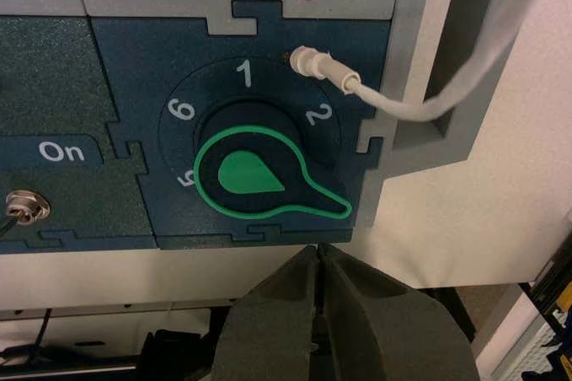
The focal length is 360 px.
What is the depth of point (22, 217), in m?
0.152
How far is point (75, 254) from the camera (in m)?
0.301
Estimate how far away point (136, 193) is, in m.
0.158
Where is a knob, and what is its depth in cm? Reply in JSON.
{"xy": [248, 172], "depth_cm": 13.0}
